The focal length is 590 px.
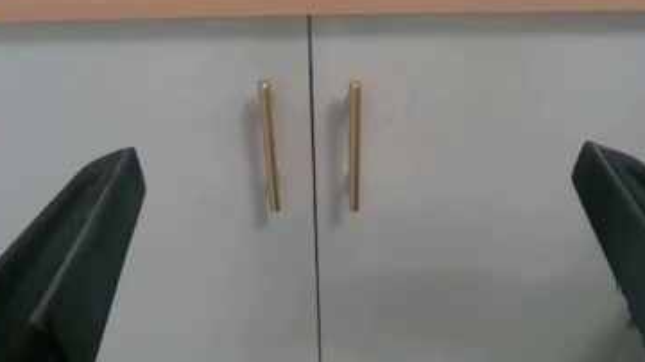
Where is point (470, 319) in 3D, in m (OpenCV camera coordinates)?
(0.195, 0.184, 0.772)

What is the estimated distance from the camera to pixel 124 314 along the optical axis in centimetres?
76.1

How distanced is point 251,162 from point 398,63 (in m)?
0.181

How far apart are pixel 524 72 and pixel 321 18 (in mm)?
192

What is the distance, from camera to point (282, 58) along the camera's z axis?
1.730 ft

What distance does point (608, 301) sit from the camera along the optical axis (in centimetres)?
74.5

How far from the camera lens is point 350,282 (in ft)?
2.372

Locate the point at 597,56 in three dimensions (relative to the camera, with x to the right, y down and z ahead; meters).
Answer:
(0.247, -0.112, 0.528)

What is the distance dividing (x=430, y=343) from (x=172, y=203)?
0.406 m

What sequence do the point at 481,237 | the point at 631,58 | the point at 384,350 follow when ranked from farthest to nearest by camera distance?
the point at 384,350, the point at 481,237, the point at 631,58

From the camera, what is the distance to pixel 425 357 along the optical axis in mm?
828

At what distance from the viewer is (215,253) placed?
690 millimetres

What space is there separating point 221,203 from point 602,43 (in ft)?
1.330

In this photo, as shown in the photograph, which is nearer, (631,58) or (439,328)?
(631,58)

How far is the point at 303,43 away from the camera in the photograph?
0.518 meters

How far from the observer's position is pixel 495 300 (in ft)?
2.443

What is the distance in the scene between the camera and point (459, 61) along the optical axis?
530 millimetres

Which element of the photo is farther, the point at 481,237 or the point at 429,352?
the point at 429,352

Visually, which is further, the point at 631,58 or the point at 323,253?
the point at 323,253

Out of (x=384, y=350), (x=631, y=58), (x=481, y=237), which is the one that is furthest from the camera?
(x=384, y=350)

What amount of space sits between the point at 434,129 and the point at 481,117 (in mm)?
46

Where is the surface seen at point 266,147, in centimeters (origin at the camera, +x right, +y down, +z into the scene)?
(-5.3, -3.1, 55.4)

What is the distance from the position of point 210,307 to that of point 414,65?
1.362ft
